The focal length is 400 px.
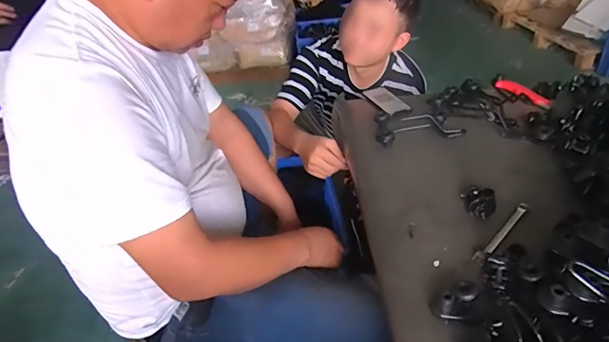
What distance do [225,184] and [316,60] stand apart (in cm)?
73.8

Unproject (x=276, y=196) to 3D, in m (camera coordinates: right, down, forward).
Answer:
(-0.065, 0.058, 0.915)

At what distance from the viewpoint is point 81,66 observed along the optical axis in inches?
18.69

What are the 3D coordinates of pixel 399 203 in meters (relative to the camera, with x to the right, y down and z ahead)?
(0.168, 0.058, 0.715)

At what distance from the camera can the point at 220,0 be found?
565 mm

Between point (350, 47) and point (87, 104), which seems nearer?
point (87, 104)

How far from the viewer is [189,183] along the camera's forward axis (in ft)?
2.213

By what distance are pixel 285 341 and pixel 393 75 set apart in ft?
3.146

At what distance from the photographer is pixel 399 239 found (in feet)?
2.105

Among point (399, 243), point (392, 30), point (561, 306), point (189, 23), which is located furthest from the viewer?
point (392, 30)

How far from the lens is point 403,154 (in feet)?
2.774

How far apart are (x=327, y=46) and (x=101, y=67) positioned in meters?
0.966

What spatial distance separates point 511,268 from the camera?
1.782 feet

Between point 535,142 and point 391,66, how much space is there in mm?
608

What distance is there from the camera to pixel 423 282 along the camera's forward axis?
1.892ft

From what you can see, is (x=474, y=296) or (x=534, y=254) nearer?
(x=474, y=296)

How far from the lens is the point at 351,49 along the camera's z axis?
1.194 meters

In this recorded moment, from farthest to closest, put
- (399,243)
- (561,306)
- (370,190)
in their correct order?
(370,190)
(399,243)
(561,306)

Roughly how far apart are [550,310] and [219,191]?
1.725 feet

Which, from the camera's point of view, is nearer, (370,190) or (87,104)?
(87,104)

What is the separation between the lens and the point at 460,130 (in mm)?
894

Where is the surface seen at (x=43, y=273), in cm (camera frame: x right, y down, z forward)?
(-106.0, 41.8, 163.2)

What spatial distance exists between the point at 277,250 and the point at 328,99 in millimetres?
881
